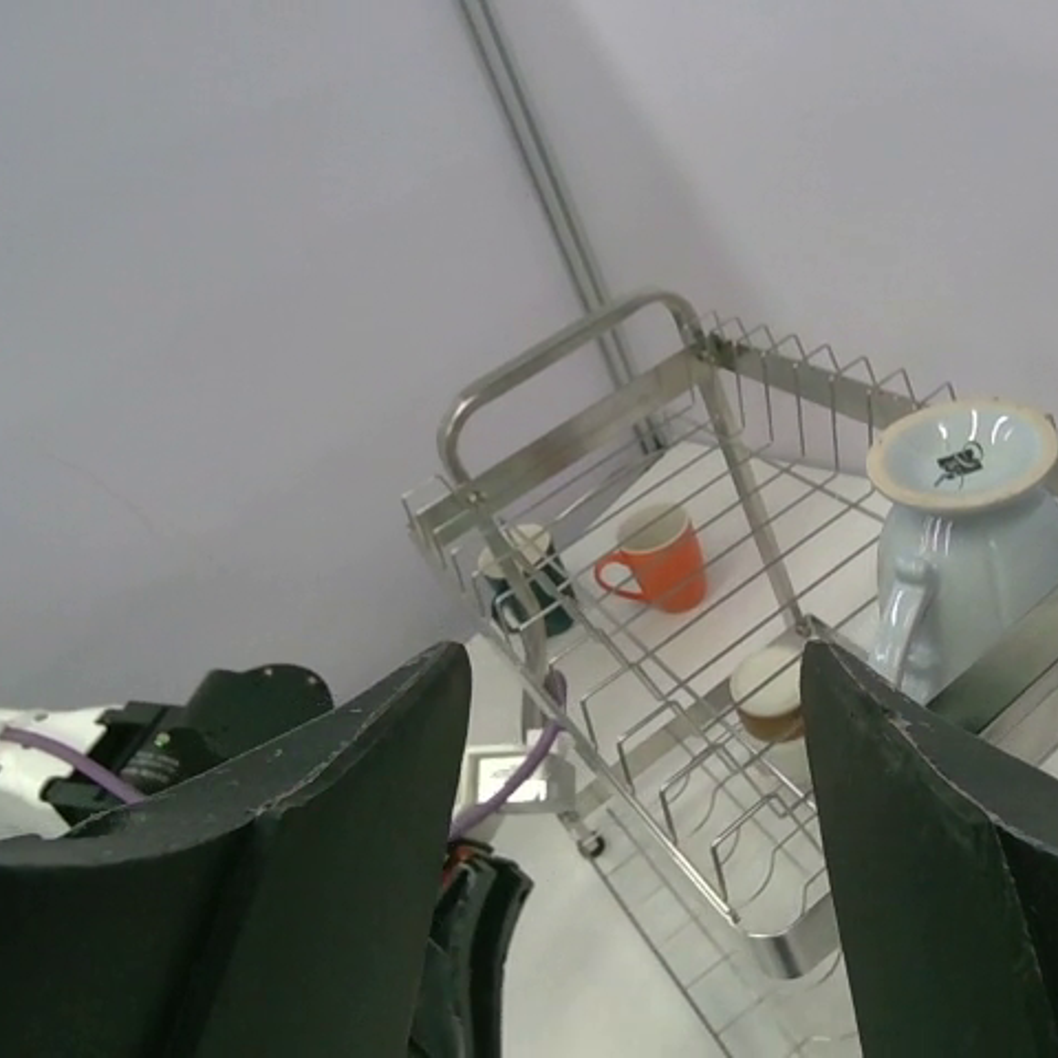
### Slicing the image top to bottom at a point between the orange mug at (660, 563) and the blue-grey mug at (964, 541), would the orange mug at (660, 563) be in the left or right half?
left

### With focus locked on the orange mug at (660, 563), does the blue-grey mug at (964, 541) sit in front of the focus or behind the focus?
in front of the focus

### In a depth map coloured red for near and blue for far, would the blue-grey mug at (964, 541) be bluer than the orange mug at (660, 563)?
no

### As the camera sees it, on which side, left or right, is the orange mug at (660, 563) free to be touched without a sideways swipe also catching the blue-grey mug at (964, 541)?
left

